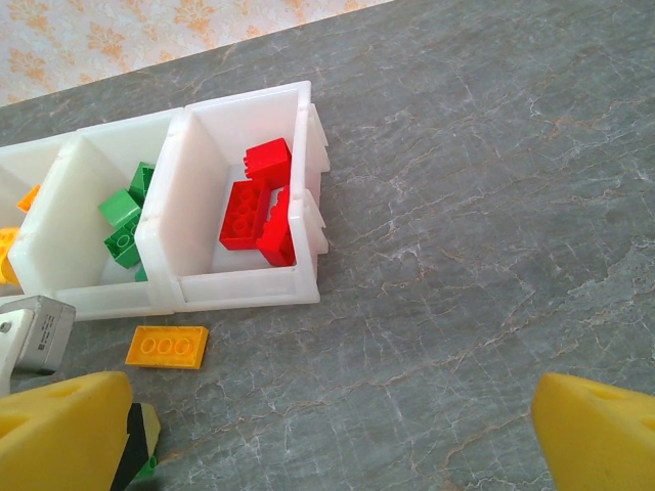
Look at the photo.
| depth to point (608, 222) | 0.29m. |
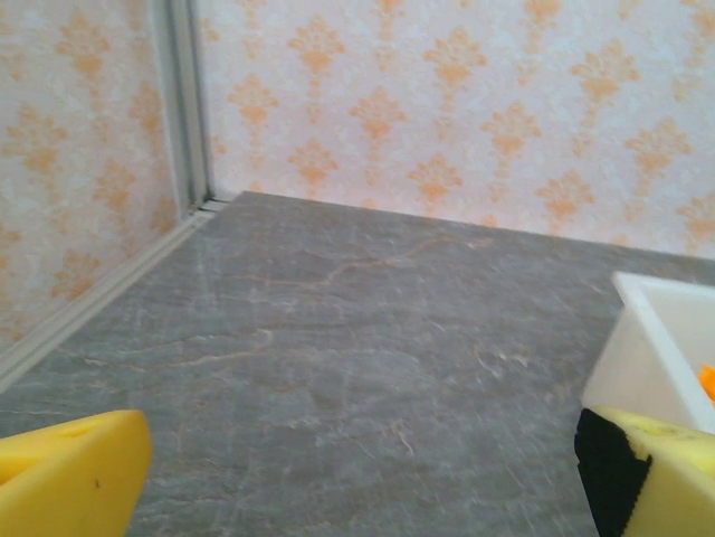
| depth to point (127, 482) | 0.09m. |
